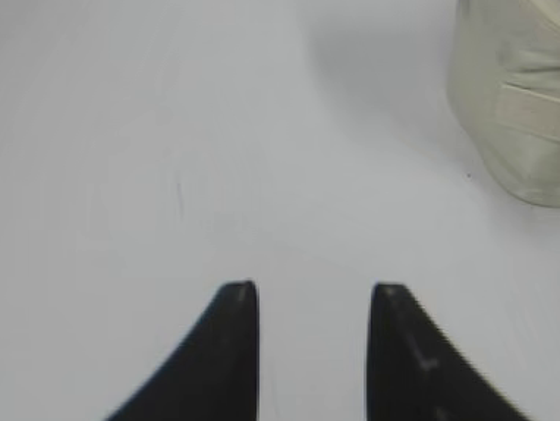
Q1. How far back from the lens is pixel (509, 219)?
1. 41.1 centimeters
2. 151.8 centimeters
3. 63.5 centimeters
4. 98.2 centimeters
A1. 1

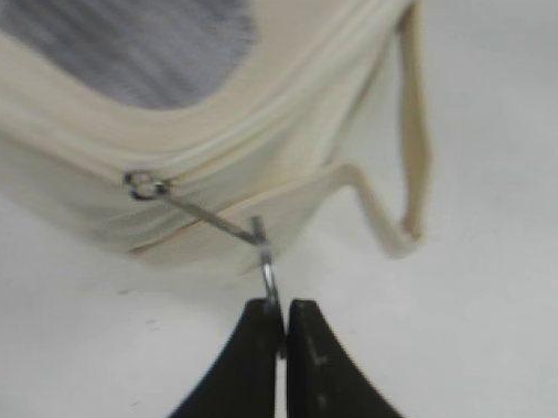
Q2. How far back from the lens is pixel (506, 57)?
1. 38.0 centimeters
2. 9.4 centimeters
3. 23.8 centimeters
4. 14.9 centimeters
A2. 3

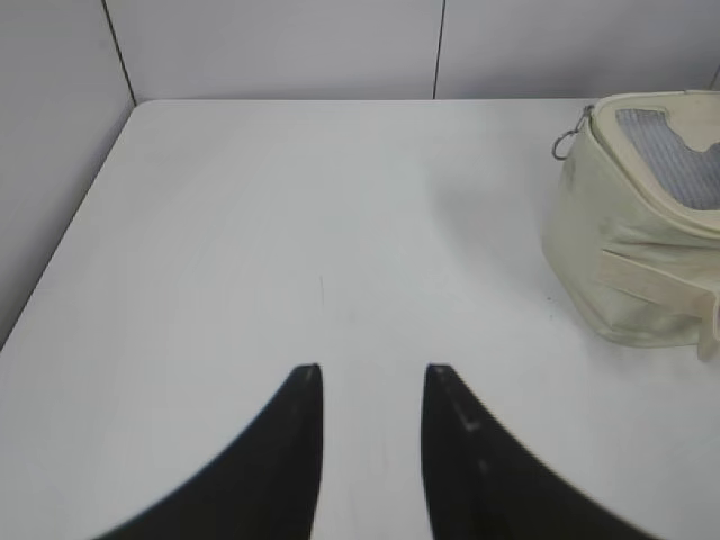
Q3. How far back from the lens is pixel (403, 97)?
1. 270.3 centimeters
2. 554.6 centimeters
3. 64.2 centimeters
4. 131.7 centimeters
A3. 3

